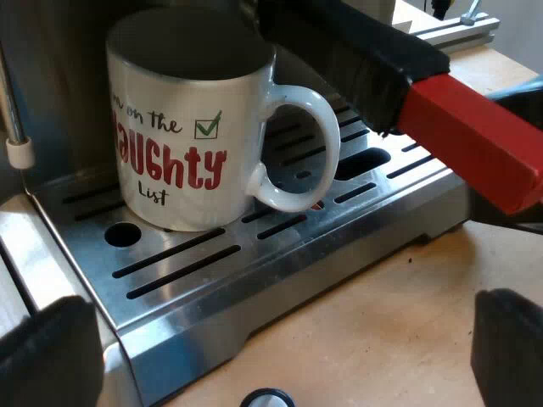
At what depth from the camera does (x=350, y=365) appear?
1.002 feet

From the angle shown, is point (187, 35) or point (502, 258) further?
point (502, 258)

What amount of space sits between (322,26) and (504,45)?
1389 mm

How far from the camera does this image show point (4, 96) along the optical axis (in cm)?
24.7

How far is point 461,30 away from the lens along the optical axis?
0.63m

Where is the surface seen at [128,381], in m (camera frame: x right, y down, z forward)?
(-0.068, 0.076, 0.236)

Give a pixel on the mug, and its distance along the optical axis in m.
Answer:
[192,127], 0.237 m

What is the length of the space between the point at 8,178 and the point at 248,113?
0.14 meters

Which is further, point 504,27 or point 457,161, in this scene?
point 504,27

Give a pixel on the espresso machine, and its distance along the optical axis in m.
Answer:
(51, 84), 0.263 m

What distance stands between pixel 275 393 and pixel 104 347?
0.264 ft

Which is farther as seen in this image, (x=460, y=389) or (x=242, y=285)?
(x=460, y=389)

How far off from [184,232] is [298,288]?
72 mm

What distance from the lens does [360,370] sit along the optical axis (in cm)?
30.4

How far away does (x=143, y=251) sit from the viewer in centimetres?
27.3

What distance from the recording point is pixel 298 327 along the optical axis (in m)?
0.32

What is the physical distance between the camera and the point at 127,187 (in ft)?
0.92

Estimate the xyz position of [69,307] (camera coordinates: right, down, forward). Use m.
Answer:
(-0.043, 0.019, 0.108)

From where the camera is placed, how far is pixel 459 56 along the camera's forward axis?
641 millimetres

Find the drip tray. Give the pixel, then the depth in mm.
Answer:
(211, 288), 262 mm
